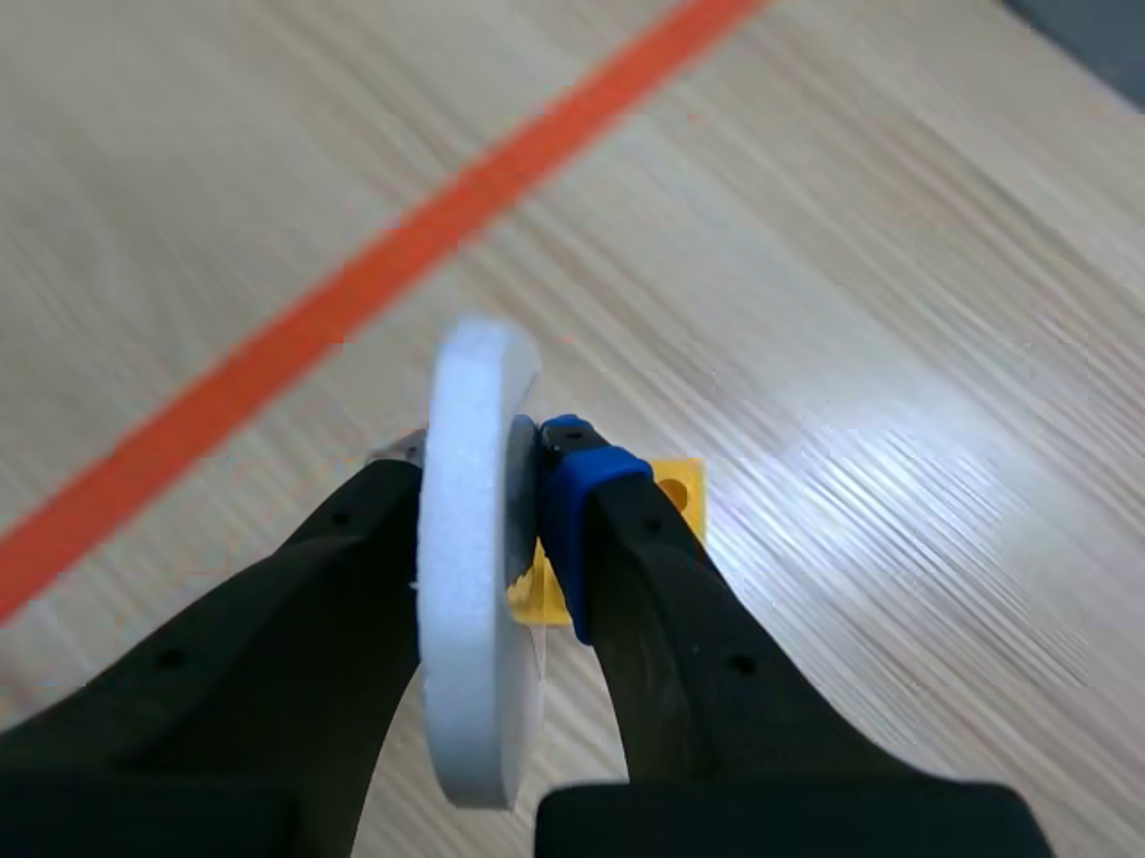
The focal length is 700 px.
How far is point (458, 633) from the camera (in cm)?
7.7
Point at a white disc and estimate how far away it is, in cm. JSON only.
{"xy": [483, 662], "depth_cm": 7.8}
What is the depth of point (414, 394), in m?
0.211
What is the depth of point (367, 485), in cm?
10.1
